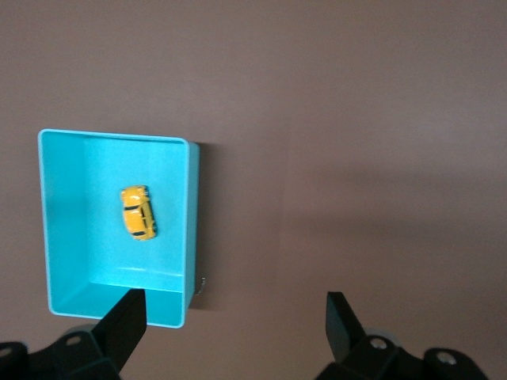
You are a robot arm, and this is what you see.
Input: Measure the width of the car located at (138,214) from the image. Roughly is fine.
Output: about 50 mm
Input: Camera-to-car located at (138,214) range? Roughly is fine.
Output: about 557 mm
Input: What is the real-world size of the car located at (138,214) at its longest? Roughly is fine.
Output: about 104 mm
